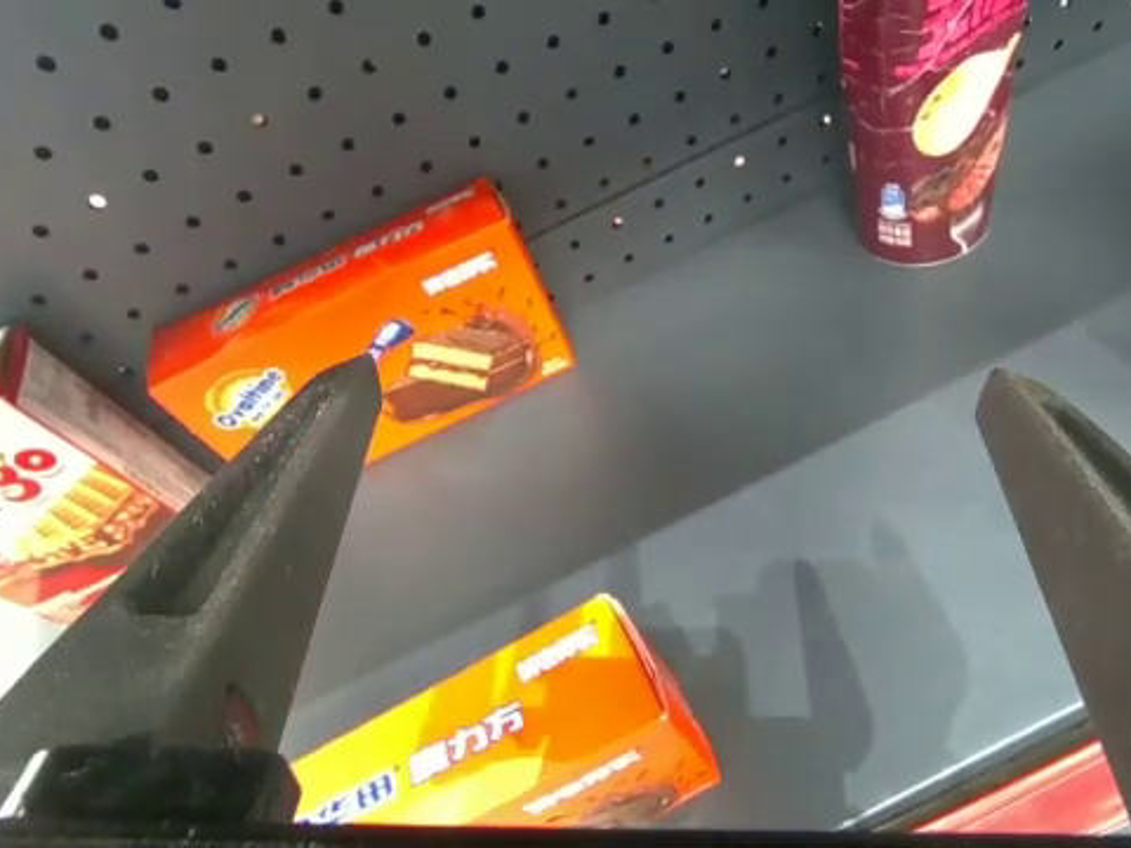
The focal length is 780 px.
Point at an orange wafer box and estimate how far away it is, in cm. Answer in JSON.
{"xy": [420, 295], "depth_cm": 36.2}
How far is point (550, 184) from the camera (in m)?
0.394
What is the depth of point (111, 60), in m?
0.288
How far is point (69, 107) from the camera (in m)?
0.294
